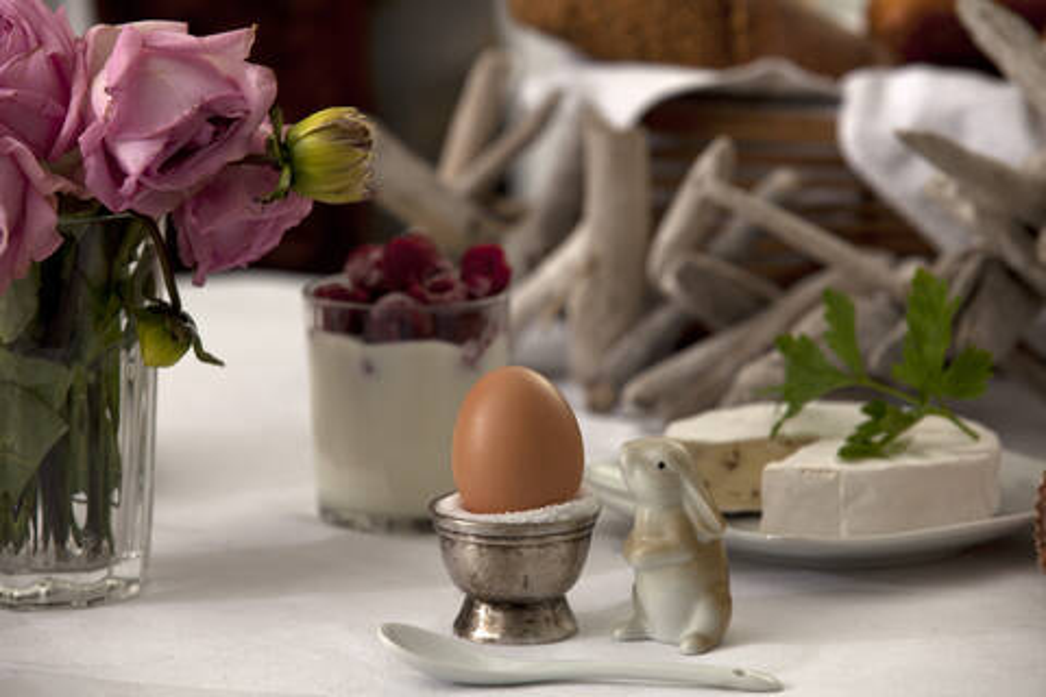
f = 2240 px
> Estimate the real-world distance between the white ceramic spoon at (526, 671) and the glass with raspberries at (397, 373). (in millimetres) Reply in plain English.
The segment joining the white ceramic spoon at (526, 671) and the glass with raspberries at (397, 373) has a length of 192 mm.
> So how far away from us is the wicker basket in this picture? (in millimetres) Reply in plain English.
From the look of it, the wicker basket is 1249 mm from the camera.
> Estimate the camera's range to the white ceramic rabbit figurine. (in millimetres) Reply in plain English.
The estimated depth of the white ceramic rabbit figurine from the camera is 715 mm.
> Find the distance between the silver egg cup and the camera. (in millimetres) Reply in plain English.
The depth at the silver egg cup is 720 mm.
